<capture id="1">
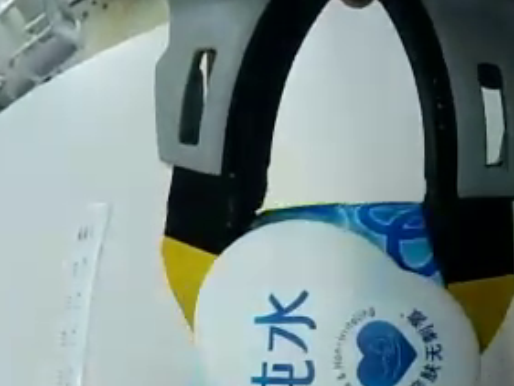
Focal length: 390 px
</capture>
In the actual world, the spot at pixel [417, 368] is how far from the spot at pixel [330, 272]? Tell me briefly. roughly 3.2cm
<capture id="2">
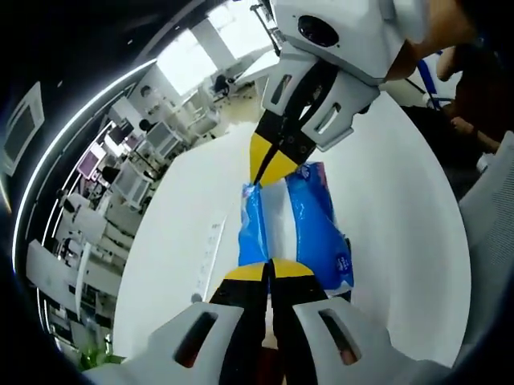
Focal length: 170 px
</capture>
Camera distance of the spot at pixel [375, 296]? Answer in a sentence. It's about 18.5cm away.
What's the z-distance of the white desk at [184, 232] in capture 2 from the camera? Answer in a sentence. The camera is 48.7cm from the white desk at [184, 232] in capture 2.
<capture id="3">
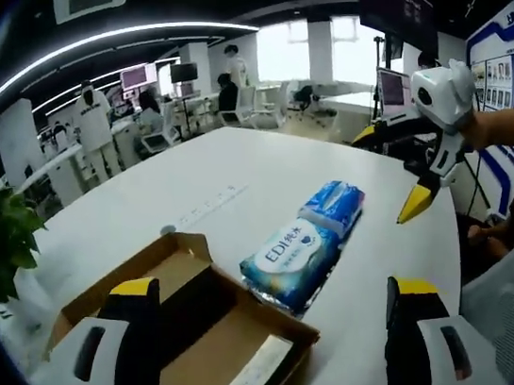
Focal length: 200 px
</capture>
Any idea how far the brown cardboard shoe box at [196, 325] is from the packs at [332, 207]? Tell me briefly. Around 30.4cm, point to point.
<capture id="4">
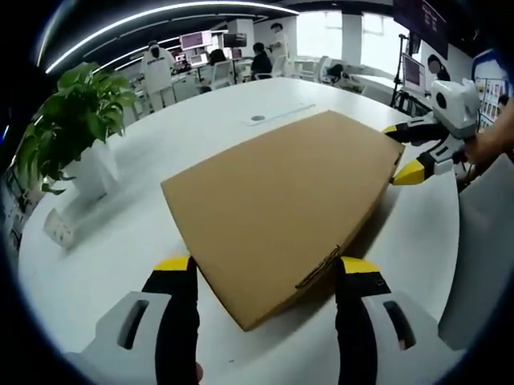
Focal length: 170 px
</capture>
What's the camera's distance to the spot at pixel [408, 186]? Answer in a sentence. The spot at pixel [408, 186] sits about 25.2cm away.
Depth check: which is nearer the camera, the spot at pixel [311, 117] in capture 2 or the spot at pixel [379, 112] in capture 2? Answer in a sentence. The spot at pixel [311, 117] in capture 2 is closer to the camera.
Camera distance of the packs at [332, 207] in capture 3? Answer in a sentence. It's 35.0cm away.
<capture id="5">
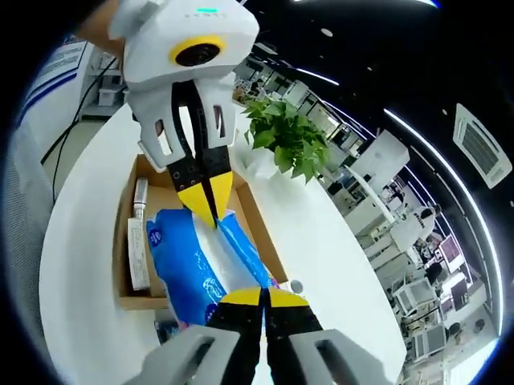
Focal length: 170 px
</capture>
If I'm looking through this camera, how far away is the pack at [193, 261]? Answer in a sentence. Its depth is about 11.8cm.
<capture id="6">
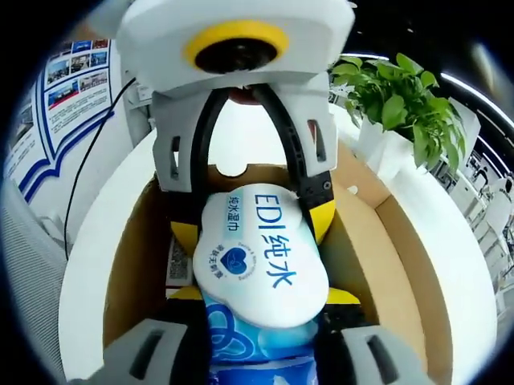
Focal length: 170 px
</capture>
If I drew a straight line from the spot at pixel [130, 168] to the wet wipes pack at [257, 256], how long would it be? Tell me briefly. Looks like 37.0cm.
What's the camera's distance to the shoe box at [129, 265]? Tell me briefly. 8.2cm, roughly.
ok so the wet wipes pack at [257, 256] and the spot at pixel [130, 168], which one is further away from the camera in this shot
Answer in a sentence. The spot at pixel [130, 168] sits farther back.
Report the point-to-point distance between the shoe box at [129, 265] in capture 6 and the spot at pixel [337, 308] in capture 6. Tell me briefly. roughly 13.0cm
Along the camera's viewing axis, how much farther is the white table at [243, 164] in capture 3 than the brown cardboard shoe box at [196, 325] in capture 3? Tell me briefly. About 43.8cm further away.
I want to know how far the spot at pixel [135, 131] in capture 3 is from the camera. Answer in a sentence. The spot at pixel [135, 131] in capture 3 sits about 237.7cm away.
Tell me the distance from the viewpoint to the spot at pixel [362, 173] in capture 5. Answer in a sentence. Its depth is about 464.0cm.
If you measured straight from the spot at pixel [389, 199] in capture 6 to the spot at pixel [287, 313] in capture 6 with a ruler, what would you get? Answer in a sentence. I get 23.6cm.
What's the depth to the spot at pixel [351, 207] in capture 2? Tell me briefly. Roughly 30.4cm.
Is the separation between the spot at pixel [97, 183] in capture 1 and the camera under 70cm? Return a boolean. true
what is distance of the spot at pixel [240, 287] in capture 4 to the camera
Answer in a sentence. Its depth is about 8.6cm.
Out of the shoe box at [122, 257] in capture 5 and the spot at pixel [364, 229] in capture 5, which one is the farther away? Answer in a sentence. That would be the spot at pixel [364, 229] in capture 5.
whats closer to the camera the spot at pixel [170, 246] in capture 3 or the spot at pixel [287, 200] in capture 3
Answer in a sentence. The spot at pixel [170, 246] in capture 3 sits closer.
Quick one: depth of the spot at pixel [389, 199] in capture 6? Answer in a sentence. The spot at pixel [389, 199] in capture 6 sits about 20.5cm away.
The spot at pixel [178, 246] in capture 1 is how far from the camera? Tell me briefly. Roughly 11.2cm from the viewpoint.
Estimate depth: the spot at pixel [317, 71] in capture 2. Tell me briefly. Close to 9.8cm.
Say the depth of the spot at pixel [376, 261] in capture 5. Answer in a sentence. I'd estimate 212.7cm.
